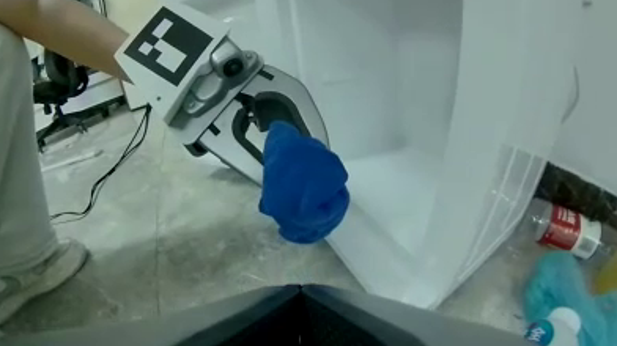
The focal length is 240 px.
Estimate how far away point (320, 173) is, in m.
0.163
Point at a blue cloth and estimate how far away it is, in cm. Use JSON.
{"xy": [304, 195], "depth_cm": 16.2}
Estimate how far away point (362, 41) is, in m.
0.327
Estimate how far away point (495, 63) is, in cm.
10.3
